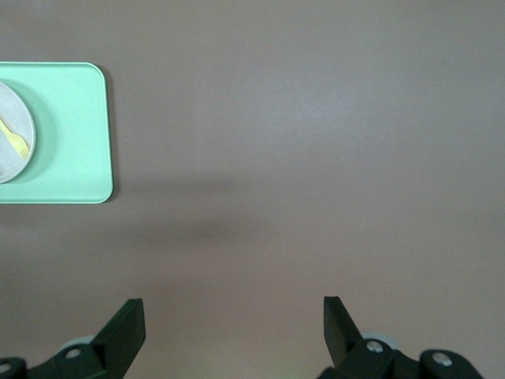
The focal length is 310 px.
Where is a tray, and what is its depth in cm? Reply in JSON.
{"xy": [69, 169], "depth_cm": 59.8}
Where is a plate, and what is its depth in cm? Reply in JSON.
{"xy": [14, 114], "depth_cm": 58.0}
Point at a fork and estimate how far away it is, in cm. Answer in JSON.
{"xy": [16, 141], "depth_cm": 58.9}
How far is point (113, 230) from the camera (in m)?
0.62
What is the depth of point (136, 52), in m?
0.56
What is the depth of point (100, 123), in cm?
58.3
